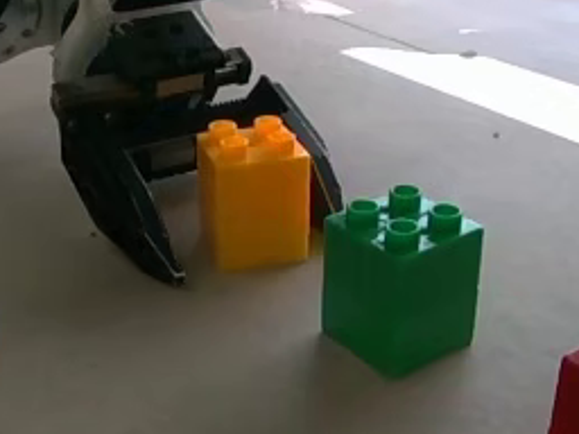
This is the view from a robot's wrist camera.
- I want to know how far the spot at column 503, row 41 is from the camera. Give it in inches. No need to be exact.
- 20 in
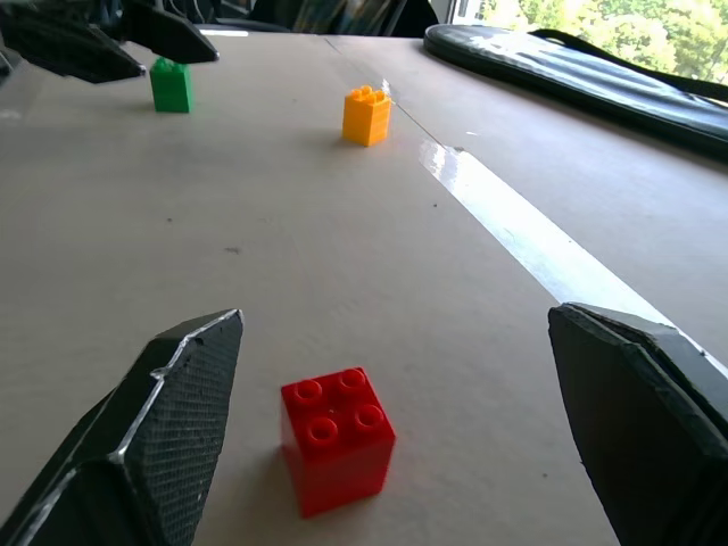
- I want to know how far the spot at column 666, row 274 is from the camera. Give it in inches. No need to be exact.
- 11 in
